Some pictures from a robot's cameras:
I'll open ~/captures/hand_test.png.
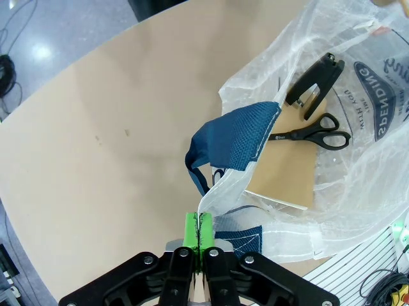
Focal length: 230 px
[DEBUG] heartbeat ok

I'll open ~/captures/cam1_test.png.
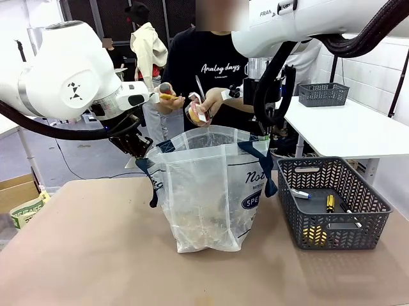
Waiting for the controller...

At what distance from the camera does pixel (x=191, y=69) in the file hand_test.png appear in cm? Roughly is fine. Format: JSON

{"result_cm": 39}

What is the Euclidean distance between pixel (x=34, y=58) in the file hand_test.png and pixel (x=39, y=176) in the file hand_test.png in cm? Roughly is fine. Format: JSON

{"result_cm": 147}

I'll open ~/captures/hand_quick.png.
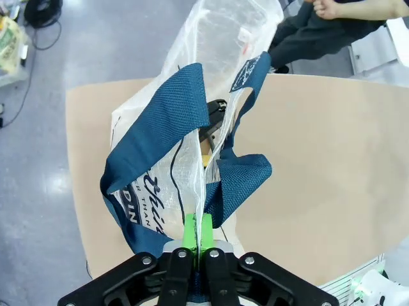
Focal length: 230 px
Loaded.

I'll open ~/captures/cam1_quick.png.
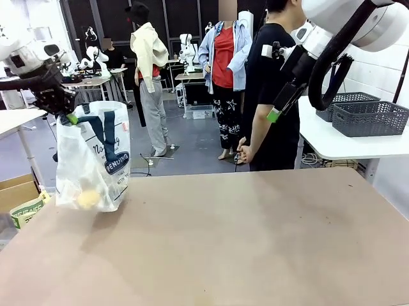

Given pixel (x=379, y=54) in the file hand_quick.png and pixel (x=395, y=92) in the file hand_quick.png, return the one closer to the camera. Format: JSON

{"result": "pixel (x=395, y=92) in the file hand_quick.png"}

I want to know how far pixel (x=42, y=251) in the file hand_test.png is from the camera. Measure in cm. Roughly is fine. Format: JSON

{"result_cm": 39}

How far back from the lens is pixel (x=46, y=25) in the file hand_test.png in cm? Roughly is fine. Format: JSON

{"result_cm": 126}

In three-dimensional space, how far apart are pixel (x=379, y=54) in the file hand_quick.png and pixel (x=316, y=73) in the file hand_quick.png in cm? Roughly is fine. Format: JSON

{"result_cm": 60}

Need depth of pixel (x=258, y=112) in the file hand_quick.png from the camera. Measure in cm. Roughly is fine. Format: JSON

{"result_cm": 50}

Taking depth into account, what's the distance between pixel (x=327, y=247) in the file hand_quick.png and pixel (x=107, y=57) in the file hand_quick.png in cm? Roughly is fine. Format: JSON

{"result_cm": 147}

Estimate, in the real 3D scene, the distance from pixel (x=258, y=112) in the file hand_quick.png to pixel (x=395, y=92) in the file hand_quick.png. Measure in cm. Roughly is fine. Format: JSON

{"result_cm": 57}

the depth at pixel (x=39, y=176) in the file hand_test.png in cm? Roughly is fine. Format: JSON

{"result_cm": 39}

